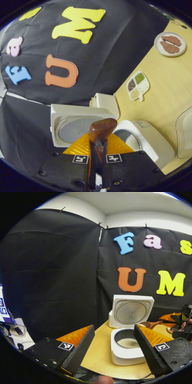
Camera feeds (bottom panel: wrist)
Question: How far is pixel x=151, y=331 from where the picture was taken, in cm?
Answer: It's 9.3 cm away.

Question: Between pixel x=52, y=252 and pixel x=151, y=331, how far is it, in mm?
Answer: Straight line: 818 mm.

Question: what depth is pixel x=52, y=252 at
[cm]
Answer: Close to 61.0 cm.

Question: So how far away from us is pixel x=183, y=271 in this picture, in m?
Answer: Maybe 0.524 m.

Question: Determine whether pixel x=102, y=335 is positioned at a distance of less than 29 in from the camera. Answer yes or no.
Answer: yes

